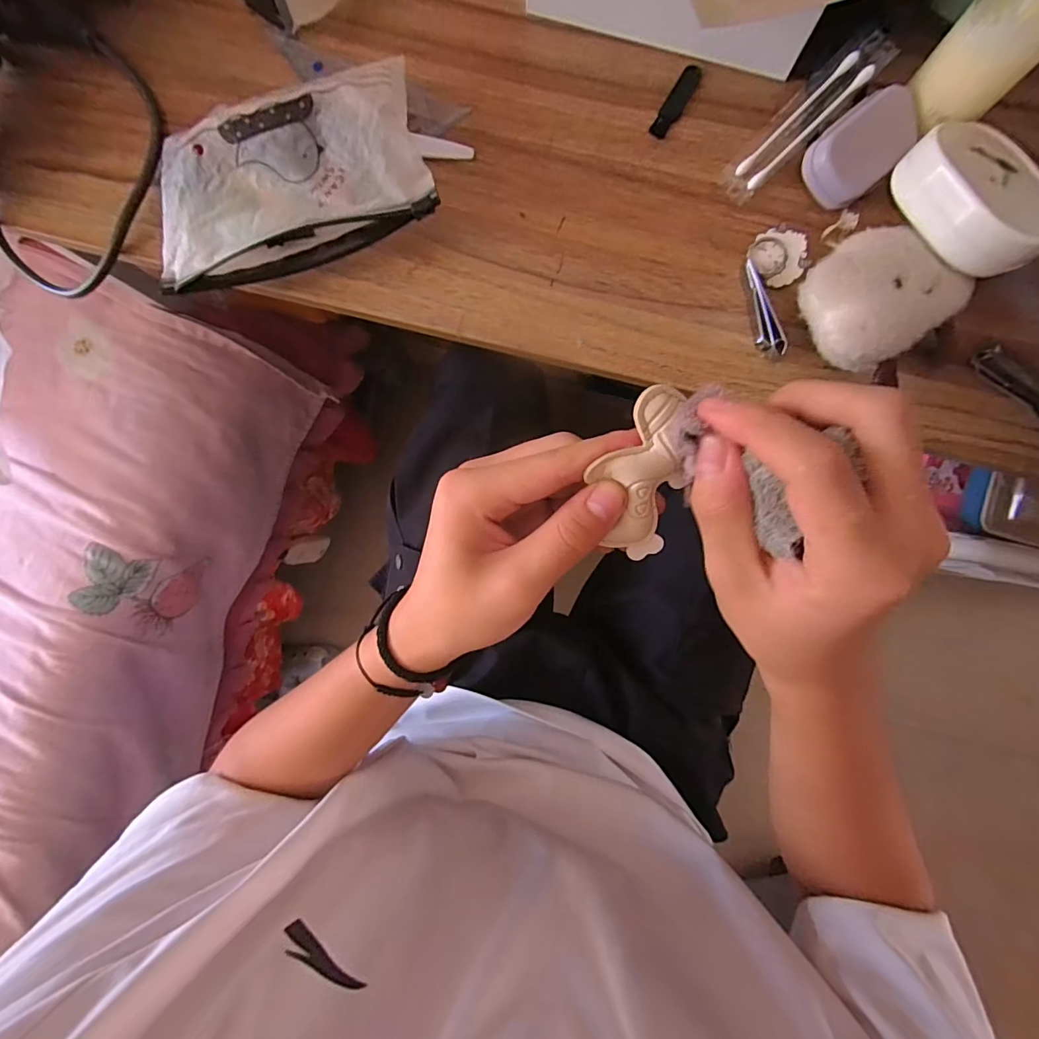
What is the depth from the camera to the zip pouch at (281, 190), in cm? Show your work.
Edges: (160, 252), (429, 169)
Actual span across the view ≈ 16.5 cm
Apparent span = √((429 - 160)² + (252 - 169)²) = 282 px
Focal length ≈ 480 px
Depth = focal length × actual span / apparent span = 480 × 16.5 / 282 = 28.1 cm
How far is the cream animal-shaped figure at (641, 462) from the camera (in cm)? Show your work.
Edges: (659, 385), (611, 550)
Actual span across the view ≈ 7.1 cm
Apparent span = √((659 - 611)² + (550 - 385)²) = 172 px
Depth = focal length × actual span / apparent span = 480 × 7.1 / 172 = 19.8 cm
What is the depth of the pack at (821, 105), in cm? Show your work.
Edges: (727, 190), (887, 37)
Actual span across the view ≈ 12.5 cm
Apparent span = √((887 - 727)² + (190 - 37)²) = 221 px
Depth = focal length × actual span / apparent span = 480 × 12.5 / 221 = 27.1 cm
